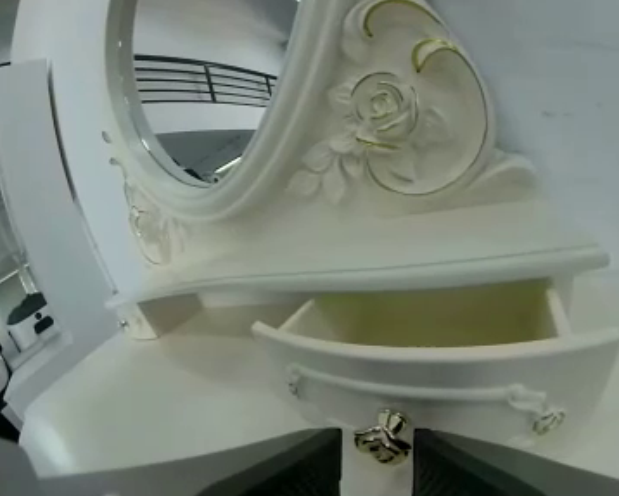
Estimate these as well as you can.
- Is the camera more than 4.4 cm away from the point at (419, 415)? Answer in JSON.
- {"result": true}
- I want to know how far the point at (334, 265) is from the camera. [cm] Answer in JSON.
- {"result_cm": 16.7}
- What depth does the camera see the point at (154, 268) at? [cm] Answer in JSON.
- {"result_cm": 56.8}
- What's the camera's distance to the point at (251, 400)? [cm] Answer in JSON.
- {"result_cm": 20.3}
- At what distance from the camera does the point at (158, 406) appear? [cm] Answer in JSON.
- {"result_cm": 24.4}
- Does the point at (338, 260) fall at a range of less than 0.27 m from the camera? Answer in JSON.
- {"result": true}
